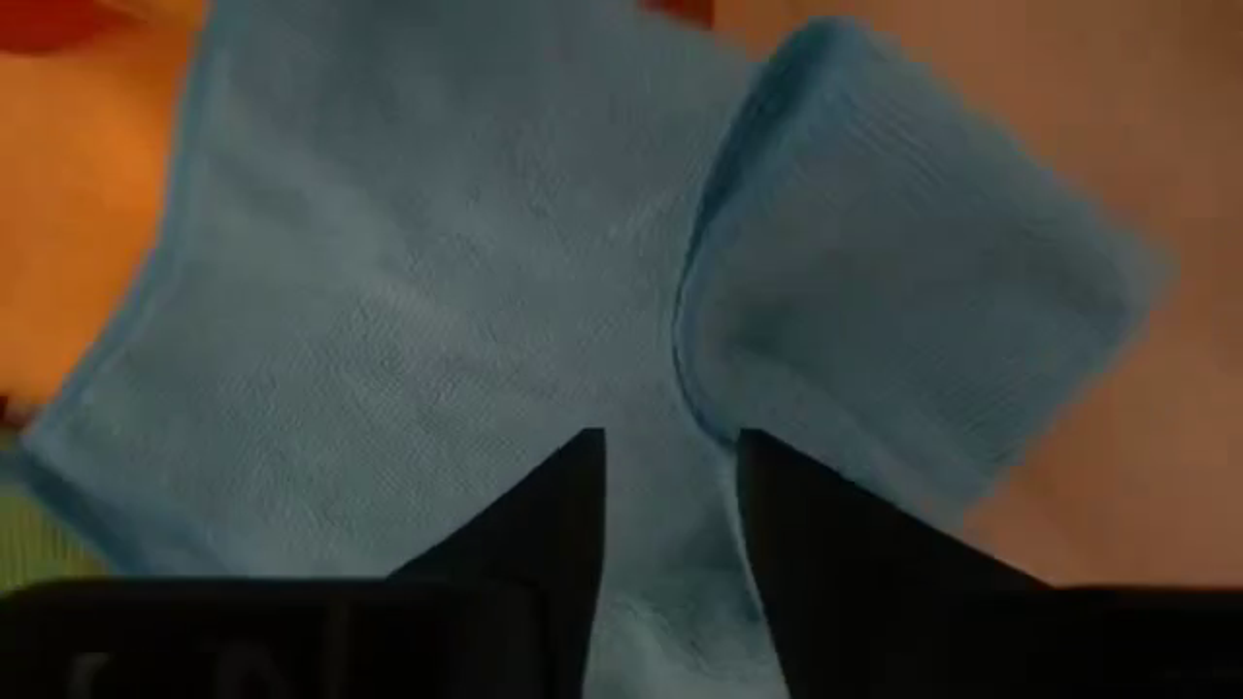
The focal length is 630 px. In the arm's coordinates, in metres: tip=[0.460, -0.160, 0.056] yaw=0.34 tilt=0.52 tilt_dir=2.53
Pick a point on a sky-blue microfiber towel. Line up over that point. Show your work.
Sky-blue microfiber towel: pixel (537, 226)
Going straight down, the gripper lands at: (718, 451)
Gap right in the picture ~ -0.037 m
Gap up in the picture ~ 0.050 m
Picture right, in the arm's axes = (cos(yaw), sin(yaw)) = (cos(0.34), sin(0.34)) = (0.943, 0.333)
Picture up, in the arm's axes = (-sin(yaw), cos(yaw)) = (-0.333, 0.943)
Move = gap right * picture right + gap up * picture up = -0.037 * (0.943, 0.333) + 0.050 * (-0.333, 0.943) = (-0.052, 0.035) m
Target = tip + move = (0.460, -0.160) + (-0.052, 0.035) = (0.408, -0.125) m
Length of the move = sqrt((-0.052)**2 + 0.035**2) = 0.063 m
Lined up before the move (within 0.02 m)? 0.063 >= 0.02, so no
